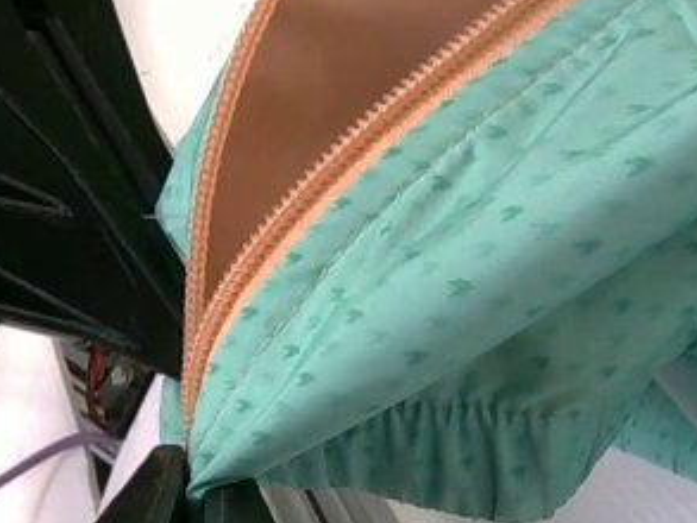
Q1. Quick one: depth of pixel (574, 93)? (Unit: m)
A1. 0.120

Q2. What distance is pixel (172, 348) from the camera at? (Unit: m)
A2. 0.161

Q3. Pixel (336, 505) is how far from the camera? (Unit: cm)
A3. 32.0

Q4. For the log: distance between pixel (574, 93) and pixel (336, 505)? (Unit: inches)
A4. 9.0

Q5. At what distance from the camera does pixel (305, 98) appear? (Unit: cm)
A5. 14.1

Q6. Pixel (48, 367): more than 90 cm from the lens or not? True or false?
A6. false

